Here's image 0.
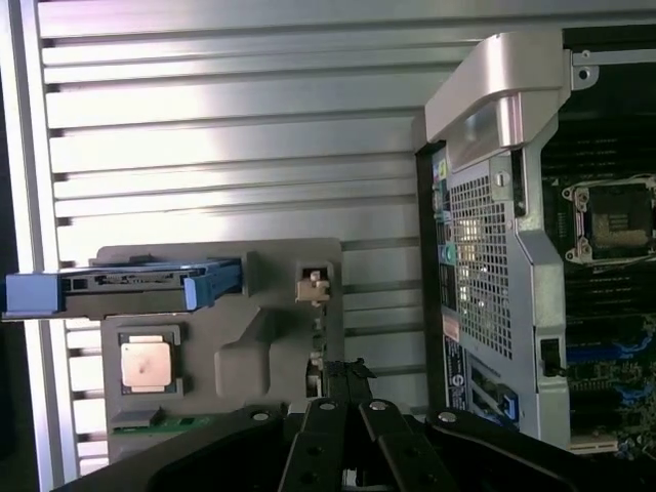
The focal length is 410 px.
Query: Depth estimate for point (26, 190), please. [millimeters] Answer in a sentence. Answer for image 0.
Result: Point (26, 190) appears at a camera distance of 352 millimeters.
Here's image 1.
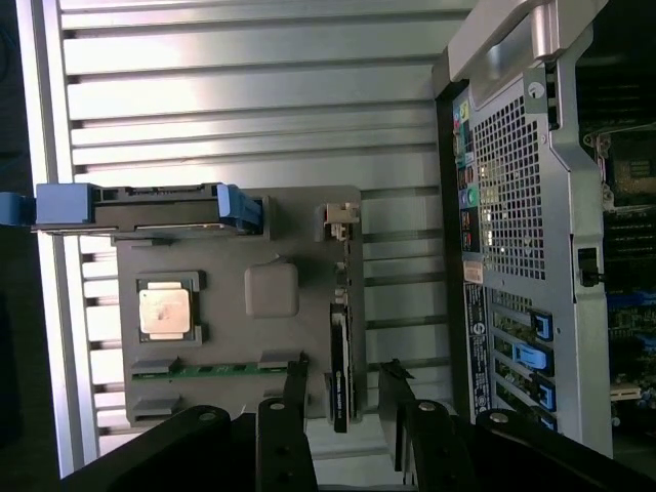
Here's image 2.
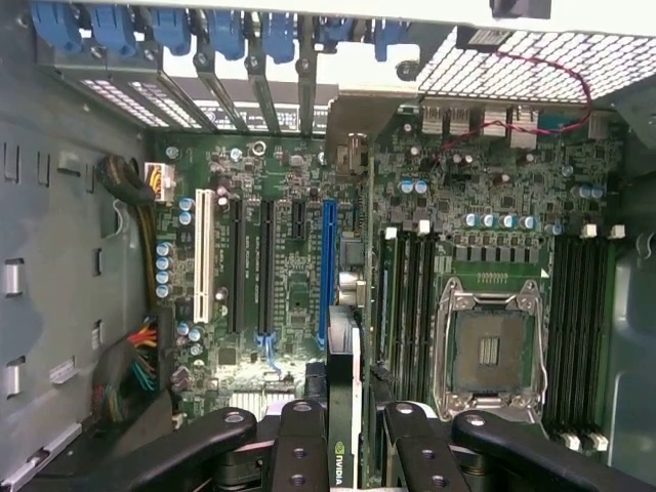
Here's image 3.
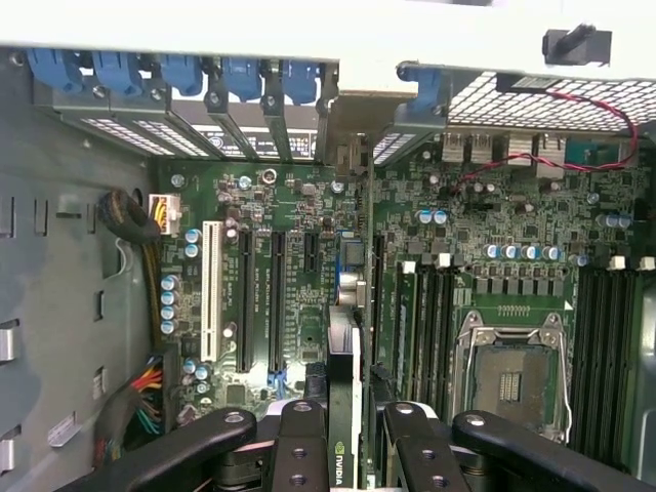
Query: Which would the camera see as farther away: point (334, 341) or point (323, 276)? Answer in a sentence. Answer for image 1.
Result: Out of point (334, 341) and point (323, 276), the one further from the camera is point (323, 276).
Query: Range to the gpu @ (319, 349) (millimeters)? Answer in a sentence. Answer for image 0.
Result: Relative to the camera, the gpu @ (319, 349) sits at a depth of 290 millimeters.
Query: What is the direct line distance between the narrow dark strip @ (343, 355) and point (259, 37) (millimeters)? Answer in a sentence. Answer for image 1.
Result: The distance of the narrow dark strip @ (343, 355) from point (259, 37) is about 281 millimeters.
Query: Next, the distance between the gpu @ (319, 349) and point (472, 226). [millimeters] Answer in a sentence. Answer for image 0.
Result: distance from the gpu @ (319, 349) to point (472, 226) is roughly 137 millimeters
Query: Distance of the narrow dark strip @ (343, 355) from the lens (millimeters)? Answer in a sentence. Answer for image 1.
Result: Along the camera's viewing axis, the narrow dark strip @ (343, 355) is 284 millimeters out.
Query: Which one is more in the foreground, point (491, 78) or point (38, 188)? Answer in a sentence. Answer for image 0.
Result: Of the two, point (491, 78) and point (38, 188), the one nearest the camera is point (491, 78).
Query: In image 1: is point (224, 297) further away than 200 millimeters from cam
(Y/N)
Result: Y.
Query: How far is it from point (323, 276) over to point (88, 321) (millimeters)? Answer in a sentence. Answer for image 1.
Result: A straight line from point (323, 276) to point (88, 321) would be 214 millimeters long.
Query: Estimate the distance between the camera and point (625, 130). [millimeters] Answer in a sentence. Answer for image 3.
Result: The z-distance from the camera to point (625, 130) is 217 millimeters.
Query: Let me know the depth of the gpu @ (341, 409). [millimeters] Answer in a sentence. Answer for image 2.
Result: The gpu @ (341, 409) lies at roughly 125 millimeters from the camera.
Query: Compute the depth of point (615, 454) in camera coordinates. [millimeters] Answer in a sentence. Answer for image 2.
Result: In camera coordinates, point (615, 454) has a depth of 279 millimeters.
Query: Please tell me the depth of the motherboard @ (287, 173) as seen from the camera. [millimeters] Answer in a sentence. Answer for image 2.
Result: The camera sees the motherboard @ (287, 173) at a depth of 266 millimeters.
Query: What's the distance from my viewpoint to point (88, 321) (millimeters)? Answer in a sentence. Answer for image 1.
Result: Measured from the camera, point (88, 321) is 357 millimeters away.
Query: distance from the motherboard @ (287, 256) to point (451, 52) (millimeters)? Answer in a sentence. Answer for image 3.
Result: The real-world distance between the motherboard @ (287, 256) and point (451, 52) is approximately 168 millimeters.
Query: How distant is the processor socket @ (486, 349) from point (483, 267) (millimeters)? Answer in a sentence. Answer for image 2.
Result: distance from point (483, 267) to the processor socket @ (486, 349) is roughly 57 millimeters
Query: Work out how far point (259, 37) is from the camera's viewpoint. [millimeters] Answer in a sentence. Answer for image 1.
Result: As far as I can tell, point (259, 37) is 355 millimeters from the camera.
